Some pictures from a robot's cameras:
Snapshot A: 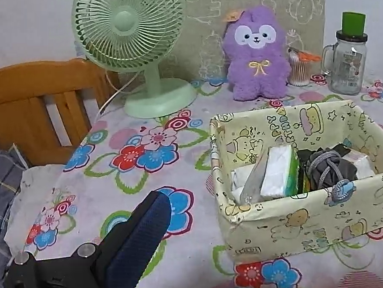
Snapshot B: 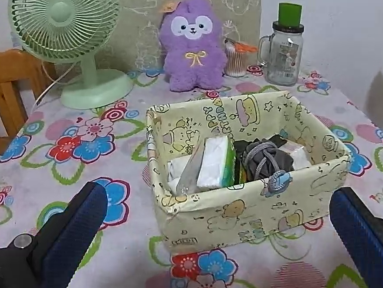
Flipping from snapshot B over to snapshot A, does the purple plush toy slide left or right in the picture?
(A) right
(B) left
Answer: (A) right
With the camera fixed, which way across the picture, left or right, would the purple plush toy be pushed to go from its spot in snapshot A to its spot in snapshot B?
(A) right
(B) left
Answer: (B) left
